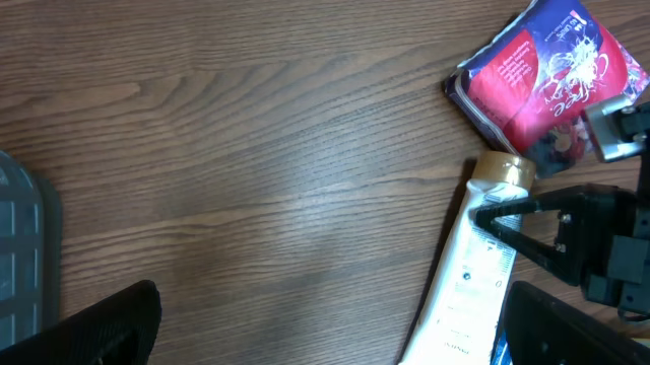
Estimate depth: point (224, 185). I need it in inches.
11.4 in

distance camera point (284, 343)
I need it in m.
0.284 m

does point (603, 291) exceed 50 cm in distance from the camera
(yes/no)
no

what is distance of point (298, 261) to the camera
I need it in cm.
29.1 cm

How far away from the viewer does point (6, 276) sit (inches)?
7.7 in

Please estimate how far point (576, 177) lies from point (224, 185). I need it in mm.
345 mm

